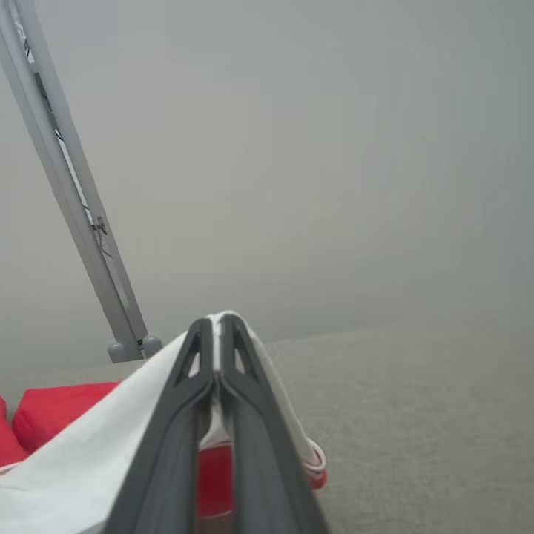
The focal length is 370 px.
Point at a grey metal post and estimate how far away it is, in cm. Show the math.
Position in the image: (85, 216)
Edge pixels: (50, 183), (89, 168)
Size in the image = √((89 - 50)² + (183 - 168)²) = 42 px
Real size ≈ 7.4 cm
Depth = focal length × real size / size in the image = 370 × 7.4 / 42 = 65.2 cm
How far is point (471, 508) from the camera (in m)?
0.221
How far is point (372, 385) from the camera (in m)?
0.340
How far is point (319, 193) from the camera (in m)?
0.602
